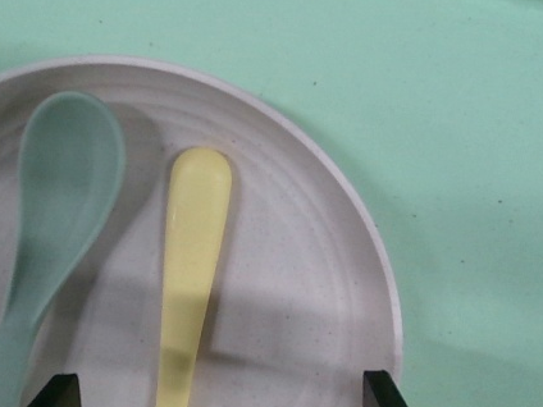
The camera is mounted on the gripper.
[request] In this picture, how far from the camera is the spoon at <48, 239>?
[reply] 17.6 cm
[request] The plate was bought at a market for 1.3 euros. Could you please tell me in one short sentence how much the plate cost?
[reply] The plate cost 1.3 euros.
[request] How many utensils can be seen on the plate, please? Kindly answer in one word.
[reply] Two
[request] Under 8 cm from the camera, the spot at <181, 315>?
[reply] no
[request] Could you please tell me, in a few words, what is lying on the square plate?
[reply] The plate is round, not square.
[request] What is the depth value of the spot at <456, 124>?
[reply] 18.0 cm
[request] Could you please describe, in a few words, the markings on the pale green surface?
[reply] Small dark specks
